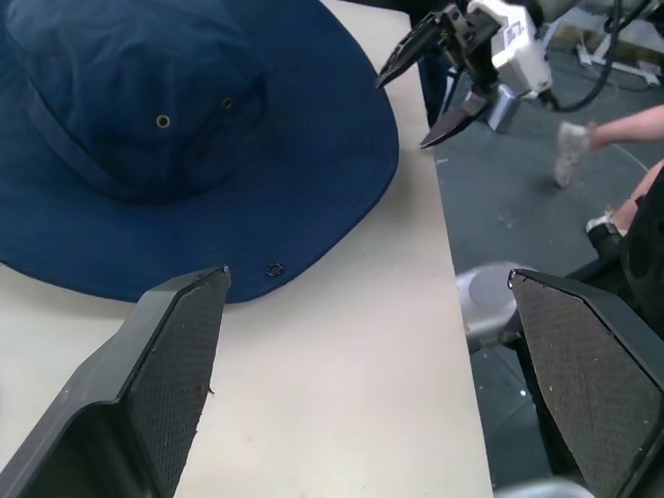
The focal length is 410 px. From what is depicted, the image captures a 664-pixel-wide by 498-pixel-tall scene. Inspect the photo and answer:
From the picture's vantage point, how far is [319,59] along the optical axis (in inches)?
13.30

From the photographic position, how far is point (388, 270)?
299 mm

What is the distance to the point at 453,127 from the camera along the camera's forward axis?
0.361 meters

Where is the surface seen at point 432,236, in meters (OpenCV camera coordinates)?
(0.081, -0.012, 0.331)

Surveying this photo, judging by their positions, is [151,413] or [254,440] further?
[254,440]

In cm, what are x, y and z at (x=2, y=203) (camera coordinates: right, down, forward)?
(-18.9, -2.7, 23.2)

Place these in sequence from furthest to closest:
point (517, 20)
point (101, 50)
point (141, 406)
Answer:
1. point (517, 20)
2. point (101, 50)
3. point (141, 406)

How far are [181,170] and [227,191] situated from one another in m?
0.038

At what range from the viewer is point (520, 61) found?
0.907ft

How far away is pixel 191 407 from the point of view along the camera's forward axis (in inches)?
3.07

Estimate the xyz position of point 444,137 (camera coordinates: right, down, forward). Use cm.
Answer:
(10.3, -10.3, 37.3)

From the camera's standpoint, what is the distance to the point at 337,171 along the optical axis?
312 mm

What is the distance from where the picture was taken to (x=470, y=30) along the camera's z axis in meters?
0.305

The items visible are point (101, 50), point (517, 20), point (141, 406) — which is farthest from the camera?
point (517, 20)

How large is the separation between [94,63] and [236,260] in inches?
5.13

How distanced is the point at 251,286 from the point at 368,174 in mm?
127

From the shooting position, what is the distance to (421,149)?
0.396 m

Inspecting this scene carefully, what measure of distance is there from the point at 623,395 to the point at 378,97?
31.3 centimetres

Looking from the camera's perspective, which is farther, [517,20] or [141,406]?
[517,20]

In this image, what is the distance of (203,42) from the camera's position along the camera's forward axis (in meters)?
0.226

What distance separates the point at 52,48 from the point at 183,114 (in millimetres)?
69

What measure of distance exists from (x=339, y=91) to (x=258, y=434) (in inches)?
10.29

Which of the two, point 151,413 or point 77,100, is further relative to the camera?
point 77,100
